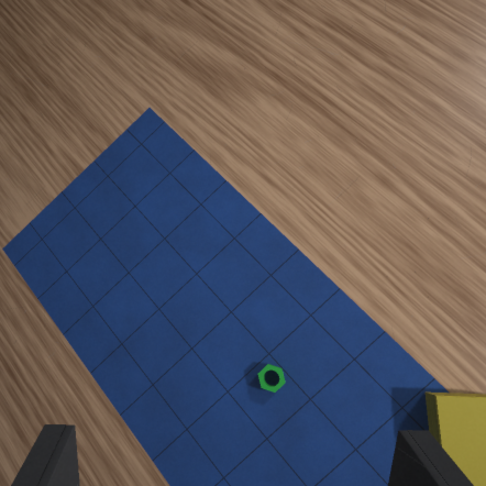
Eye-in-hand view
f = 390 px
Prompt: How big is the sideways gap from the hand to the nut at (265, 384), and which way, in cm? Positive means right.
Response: 4.6

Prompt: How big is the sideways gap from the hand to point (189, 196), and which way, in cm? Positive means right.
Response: -1.5

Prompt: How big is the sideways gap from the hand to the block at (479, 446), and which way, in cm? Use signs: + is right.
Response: 17.9

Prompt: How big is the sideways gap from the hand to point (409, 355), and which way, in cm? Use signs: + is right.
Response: 15.5

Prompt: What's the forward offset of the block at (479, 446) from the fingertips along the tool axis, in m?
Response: 0.143

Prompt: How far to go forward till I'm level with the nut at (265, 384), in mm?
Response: 201

